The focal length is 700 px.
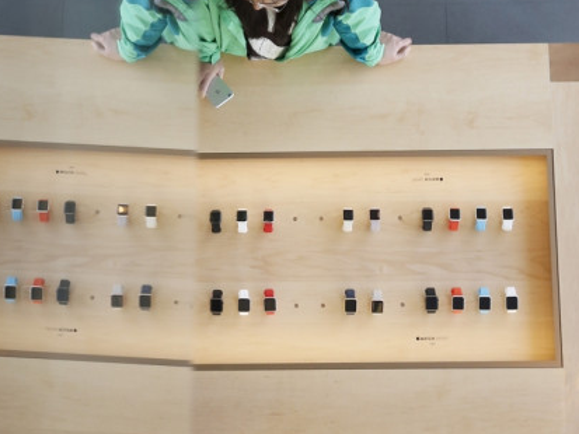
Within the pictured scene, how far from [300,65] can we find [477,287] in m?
0.85

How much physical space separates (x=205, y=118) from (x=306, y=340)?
0.72m

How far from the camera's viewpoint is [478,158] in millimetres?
2171

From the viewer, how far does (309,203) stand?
213 centimetres

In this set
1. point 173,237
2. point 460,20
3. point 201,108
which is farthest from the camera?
point 460,20

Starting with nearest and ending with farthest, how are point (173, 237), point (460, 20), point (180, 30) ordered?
point (173, 237)
point (180, 30)
point (460, 20)

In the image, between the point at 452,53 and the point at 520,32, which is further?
the point at 520,32

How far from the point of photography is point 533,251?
2162mm

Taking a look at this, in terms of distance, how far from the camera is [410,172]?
2158 millimetres

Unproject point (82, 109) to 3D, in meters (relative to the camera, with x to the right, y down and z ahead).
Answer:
(-0.16, -0.08, 0.54)

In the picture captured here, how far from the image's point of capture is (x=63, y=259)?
0.64 metres

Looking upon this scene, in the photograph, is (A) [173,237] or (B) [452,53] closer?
(A) [173,237]

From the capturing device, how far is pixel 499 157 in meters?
2.17

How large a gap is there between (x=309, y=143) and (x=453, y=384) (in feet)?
2.61

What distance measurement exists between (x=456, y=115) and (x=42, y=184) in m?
1.62

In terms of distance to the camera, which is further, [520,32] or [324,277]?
[520,32]

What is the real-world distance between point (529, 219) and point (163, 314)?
1653 millimetres

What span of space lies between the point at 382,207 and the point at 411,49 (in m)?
0.47

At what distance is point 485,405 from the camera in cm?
199

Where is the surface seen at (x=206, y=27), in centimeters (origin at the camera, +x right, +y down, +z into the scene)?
(-19, -44, 162)

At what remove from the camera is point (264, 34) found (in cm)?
170

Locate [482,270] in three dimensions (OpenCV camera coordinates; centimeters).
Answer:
(58, 16, 214)

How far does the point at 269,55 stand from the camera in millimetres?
1894
